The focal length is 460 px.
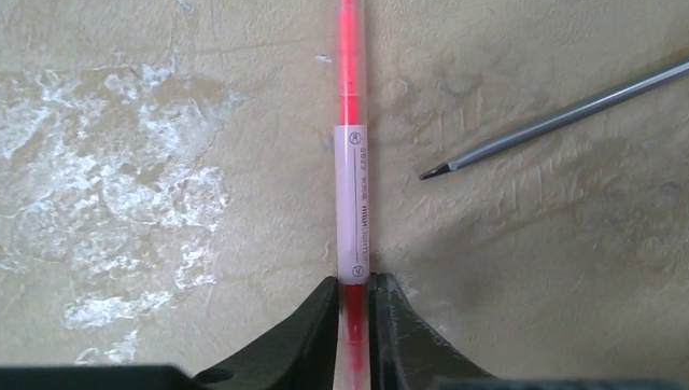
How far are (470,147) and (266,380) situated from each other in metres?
0.101

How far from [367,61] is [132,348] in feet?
0.392

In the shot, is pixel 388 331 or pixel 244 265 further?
pixel 244 265

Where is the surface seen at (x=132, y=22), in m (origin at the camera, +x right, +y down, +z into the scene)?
(-0.062, -0.051, 0.142)

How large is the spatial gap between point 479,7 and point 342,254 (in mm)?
87

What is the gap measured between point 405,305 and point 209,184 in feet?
0.239

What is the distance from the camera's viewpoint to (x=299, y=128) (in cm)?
14.6

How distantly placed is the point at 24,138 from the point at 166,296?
0.063 metres

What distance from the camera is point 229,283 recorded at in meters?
0.153

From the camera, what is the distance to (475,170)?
147 millimetres

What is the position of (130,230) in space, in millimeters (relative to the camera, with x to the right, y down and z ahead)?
(-67, 11, 150)

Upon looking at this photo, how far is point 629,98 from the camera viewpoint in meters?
0.135

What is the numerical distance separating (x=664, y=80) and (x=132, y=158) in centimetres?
16.4

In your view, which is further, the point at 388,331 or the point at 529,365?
the point at 529,365

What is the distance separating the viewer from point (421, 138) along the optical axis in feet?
0.478

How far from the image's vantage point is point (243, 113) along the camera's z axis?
0.145m

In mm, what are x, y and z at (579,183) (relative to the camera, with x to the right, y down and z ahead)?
(78, -4, 147)

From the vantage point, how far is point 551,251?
0.150 m

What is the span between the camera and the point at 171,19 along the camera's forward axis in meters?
0.142

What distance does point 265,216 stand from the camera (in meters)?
0.149

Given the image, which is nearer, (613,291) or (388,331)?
(388,331)
